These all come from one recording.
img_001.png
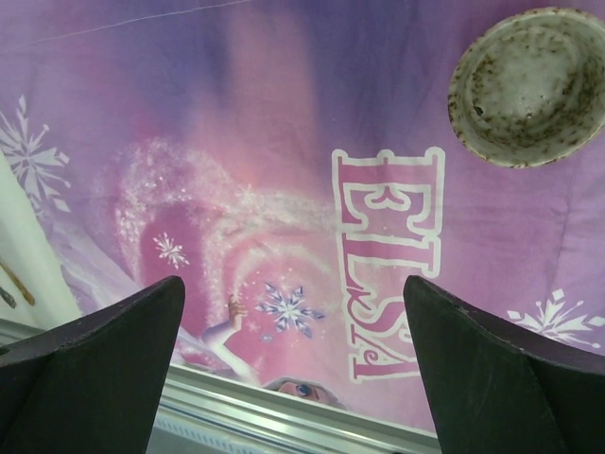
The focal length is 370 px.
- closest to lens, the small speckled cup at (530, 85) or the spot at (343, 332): The small speckled cup at (530, 85)
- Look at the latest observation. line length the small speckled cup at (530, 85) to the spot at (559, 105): 19 mm
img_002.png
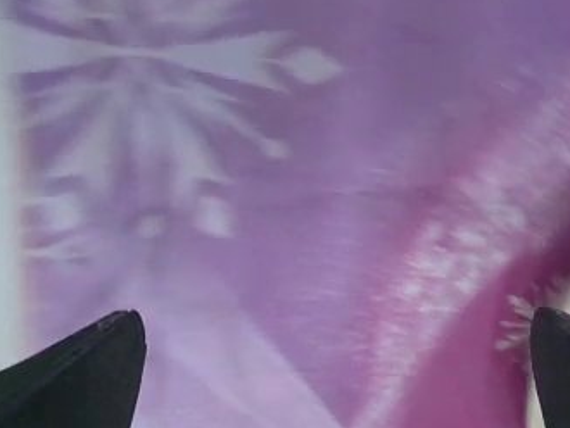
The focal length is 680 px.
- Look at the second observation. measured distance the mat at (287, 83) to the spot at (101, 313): 103 mm
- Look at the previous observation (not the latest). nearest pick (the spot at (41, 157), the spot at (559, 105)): The spot at (559, 105)
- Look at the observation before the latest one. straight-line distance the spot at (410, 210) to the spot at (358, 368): 177 mm
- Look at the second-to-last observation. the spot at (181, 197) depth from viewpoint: 334 mm
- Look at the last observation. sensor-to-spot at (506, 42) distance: 230 mm
